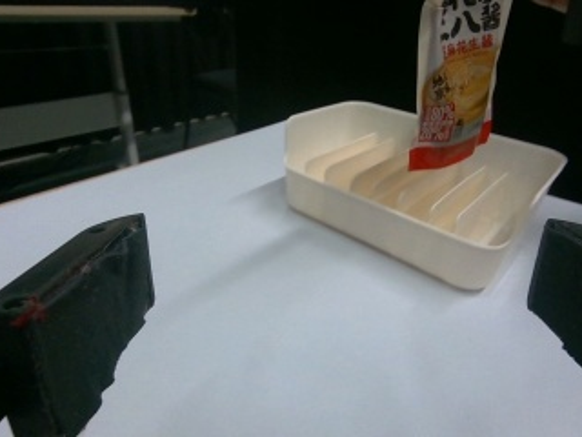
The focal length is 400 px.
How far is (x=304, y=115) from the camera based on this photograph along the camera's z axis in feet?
1.350

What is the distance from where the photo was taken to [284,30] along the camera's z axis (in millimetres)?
1284

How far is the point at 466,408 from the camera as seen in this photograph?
22.6 centimetres

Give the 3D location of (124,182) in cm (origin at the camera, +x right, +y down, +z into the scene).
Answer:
(-19.1, -4.1, 46.0)

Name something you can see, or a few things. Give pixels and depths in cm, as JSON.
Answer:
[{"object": "sauce pouch", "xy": [457, 82], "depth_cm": 28.1}]

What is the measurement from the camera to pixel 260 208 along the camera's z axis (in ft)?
1.389

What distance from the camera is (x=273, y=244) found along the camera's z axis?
0.366 meters

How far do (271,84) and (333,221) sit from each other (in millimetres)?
1151

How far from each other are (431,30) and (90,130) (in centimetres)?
177.7

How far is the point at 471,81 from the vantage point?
28.6 centimetres

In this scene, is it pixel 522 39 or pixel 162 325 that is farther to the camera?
pixel 522 39

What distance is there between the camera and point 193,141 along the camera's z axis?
240.2 cm

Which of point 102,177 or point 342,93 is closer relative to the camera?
point 102,177

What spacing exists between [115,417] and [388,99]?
3.193ft

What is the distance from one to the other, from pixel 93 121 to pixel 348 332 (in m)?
1.770

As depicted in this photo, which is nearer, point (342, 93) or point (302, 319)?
point (302, 319)

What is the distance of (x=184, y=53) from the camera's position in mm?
2401

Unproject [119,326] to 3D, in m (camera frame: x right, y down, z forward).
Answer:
(-0.033, 0.021, 0.077)
